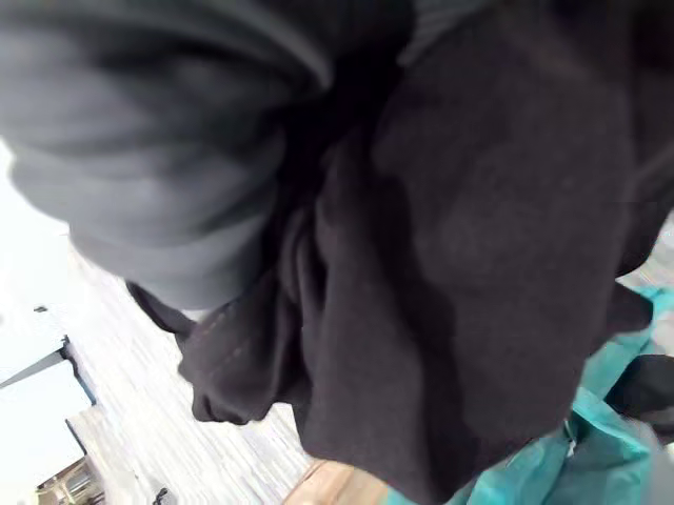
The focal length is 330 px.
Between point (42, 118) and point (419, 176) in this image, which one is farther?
point (419, 176)

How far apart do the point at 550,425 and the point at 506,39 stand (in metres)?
0.090

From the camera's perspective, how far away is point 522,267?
0.250 feet

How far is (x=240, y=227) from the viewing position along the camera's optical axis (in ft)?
0.240

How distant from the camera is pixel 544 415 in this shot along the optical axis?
86 millimetres

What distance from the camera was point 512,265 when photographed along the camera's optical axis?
74mm

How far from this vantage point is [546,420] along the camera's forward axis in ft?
0.281

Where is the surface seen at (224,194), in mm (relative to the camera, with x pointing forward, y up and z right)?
(64, 14, -19)

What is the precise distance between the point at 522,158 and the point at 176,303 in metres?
0.083

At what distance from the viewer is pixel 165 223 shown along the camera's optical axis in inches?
2.50

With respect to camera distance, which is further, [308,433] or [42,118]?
[308,433]

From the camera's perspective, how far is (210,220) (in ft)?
0.221

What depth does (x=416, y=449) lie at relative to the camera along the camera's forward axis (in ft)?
0.247

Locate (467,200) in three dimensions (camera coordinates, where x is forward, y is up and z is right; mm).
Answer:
(69, 14, 30)

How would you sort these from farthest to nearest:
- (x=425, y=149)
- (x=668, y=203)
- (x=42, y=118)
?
1. (x=668, y=203)
2. (x=425, y=149)
3. (x=42, y=118)

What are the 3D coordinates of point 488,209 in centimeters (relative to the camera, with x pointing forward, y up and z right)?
(6.9, 1.2, 3.5)

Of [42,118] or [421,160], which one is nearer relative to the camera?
[42,118]

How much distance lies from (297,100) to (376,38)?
0.018 m

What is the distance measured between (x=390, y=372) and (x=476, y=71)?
65 mm

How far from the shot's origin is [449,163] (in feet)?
0.224

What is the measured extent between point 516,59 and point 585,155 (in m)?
0.023

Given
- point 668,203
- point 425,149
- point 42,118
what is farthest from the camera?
point 668,203
